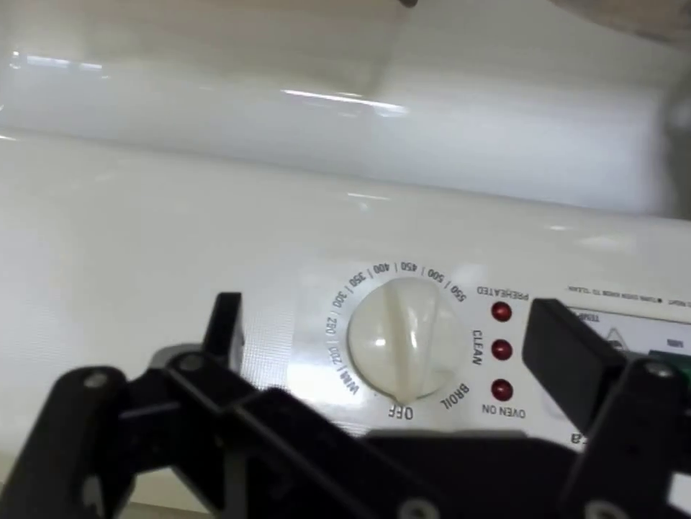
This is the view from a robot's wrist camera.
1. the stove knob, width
5.4 centimetres.
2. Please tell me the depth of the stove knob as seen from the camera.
23.1 centimetres.
